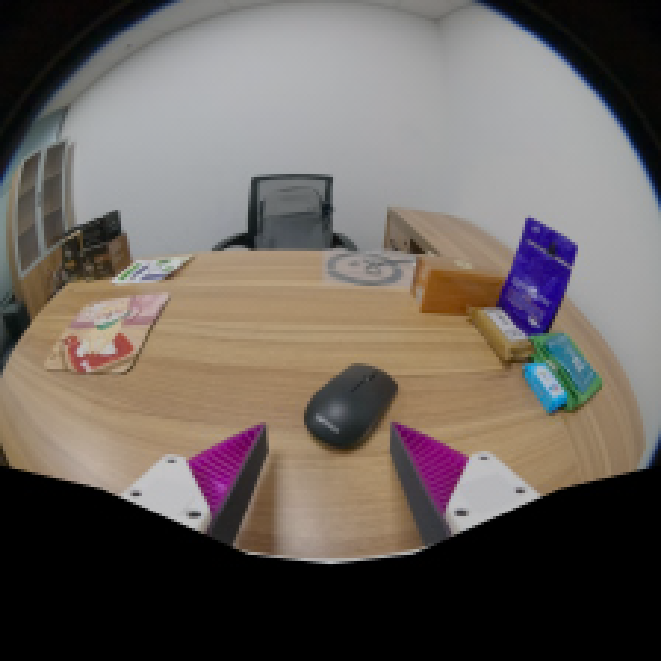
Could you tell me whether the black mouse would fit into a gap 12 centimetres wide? Yep.
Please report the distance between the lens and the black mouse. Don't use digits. Twenty-one centimetres.
